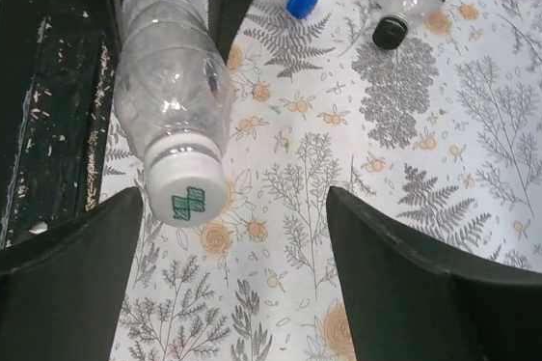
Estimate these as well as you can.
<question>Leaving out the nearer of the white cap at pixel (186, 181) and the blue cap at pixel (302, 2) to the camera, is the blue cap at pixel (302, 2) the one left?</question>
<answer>yes</answer>
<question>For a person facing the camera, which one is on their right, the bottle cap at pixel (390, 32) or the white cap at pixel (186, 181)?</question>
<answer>the white cap</answer>
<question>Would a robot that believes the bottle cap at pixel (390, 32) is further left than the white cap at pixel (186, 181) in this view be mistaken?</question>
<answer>yes</answer>
